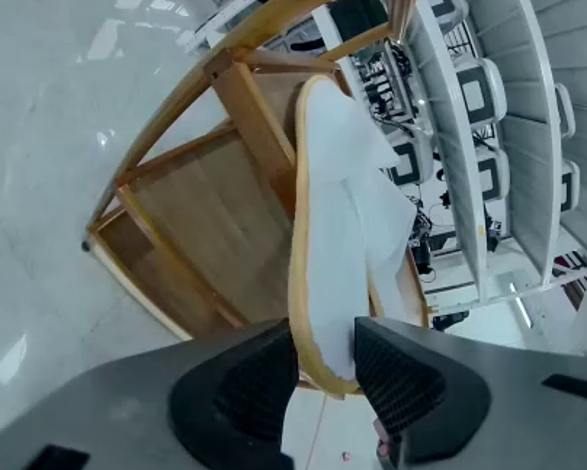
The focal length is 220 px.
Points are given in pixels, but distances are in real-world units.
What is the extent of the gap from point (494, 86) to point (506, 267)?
55.16 inches

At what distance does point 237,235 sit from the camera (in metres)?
0.38

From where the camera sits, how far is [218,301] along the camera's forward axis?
311 mm

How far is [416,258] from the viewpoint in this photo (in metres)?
1.36

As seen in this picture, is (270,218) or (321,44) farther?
(321,44)

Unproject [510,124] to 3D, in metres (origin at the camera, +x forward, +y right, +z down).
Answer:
(0.793, 1.221, -0.620)

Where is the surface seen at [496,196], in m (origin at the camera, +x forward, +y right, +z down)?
(0.850, 1.048, -0.182)

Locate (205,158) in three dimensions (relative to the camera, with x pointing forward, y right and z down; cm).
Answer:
(34.8, -14.9, -12.4)

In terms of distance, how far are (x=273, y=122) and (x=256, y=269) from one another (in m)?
0.32

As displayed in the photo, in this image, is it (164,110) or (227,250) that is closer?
(164,110)

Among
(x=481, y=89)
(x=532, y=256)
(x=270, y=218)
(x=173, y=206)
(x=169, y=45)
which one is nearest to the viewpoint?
(x=173, y=206)

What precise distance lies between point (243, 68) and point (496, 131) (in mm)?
1644

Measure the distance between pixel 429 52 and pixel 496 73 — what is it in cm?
30.4

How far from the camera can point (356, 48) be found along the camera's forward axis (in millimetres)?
245

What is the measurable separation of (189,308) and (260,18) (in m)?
0.72

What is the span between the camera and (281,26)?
0.326 ft

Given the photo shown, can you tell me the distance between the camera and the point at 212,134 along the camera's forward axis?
342 millimetres

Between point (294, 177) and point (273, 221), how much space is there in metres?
0.35

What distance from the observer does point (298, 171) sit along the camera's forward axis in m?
0.12

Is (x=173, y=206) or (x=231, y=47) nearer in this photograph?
(x=231, y=47)

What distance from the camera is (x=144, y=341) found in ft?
1.86

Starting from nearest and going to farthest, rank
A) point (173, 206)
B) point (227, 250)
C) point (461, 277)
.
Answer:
point (173, 206)
point (227, 250)
point (461, 277)

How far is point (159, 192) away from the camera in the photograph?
0.904ft
